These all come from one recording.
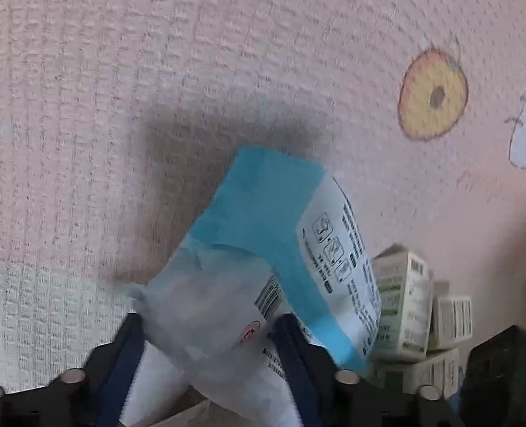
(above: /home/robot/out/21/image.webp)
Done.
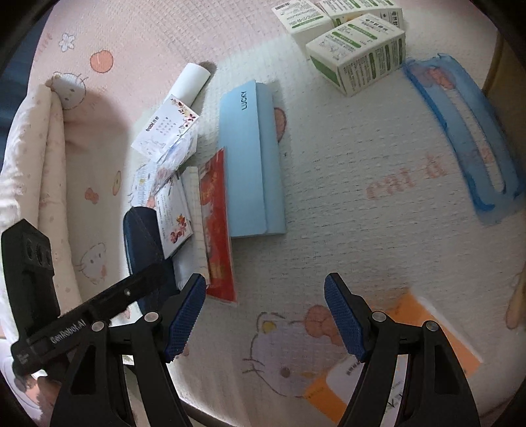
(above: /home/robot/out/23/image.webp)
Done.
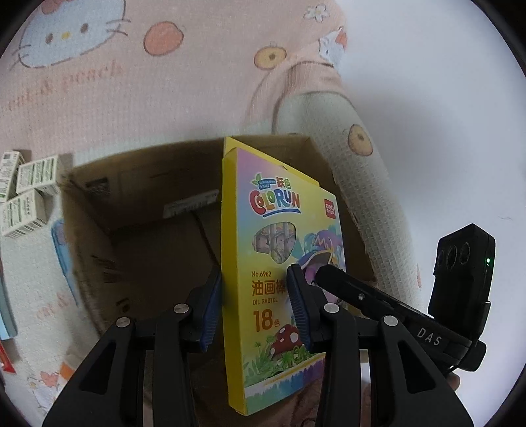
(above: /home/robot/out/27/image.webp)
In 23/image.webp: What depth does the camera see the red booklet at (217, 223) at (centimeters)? About 17.9 centimetres.
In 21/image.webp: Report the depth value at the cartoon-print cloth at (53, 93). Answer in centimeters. I'd say 11.1 centimetres.
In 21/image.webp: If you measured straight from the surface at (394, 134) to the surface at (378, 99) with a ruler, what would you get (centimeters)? Straight line: 3.3 centimetres.
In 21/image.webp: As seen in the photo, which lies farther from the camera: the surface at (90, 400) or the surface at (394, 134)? The surface at (394, 134) is the more distant one.
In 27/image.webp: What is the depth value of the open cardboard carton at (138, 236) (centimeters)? It's roughly 25.6 centimetres from the lens.
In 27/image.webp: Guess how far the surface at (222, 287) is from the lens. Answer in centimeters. I'd estimate 10.3 centimetres.
